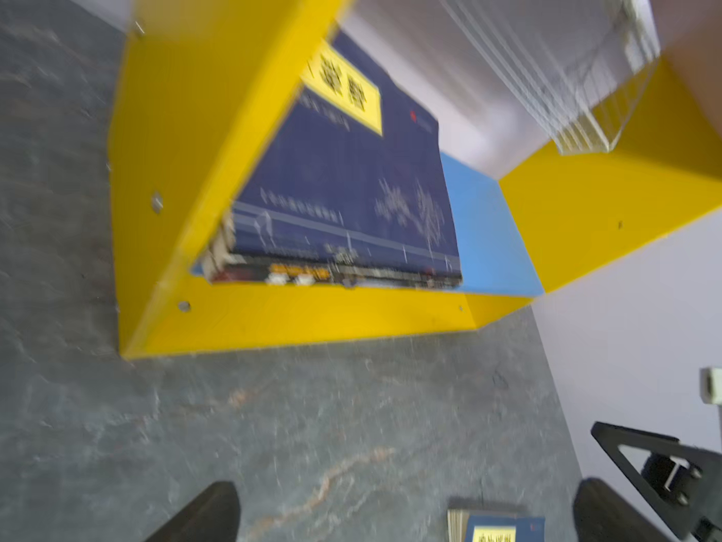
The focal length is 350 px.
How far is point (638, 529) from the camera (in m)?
0.07
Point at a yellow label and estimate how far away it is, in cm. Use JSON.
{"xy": [330, 75], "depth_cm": 21.0}
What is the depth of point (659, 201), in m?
0.44
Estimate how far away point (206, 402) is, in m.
0.29
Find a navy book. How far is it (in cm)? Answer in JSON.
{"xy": [344, 196], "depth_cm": 20.6}
